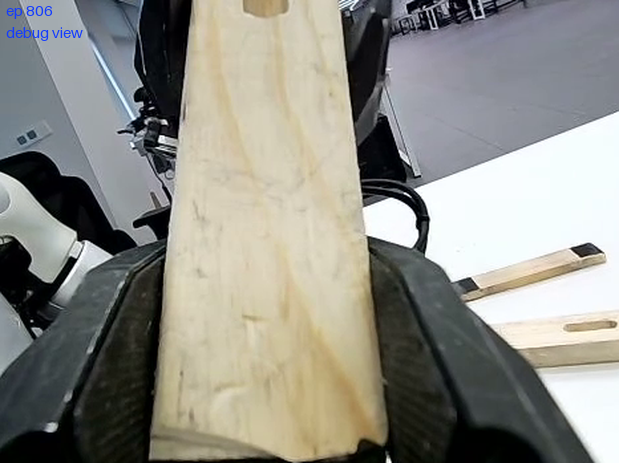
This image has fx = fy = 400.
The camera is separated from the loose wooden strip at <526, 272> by 0.42 meters.
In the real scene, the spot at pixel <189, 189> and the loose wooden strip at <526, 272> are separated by 0.41 meters, point to point.
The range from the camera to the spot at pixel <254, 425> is 0.07 meters.
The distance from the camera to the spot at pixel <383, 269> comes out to 0.08 meters.
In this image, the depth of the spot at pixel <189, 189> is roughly 0.08 meters.
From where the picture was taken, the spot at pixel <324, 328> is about 0.07 meters away.
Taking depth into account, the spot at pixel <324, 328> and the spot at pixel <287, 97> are 0.05 meters apart.
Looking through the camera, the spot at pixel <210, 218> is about 0.08 meters away.
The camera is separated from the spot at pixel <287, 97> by 0.09 meters.
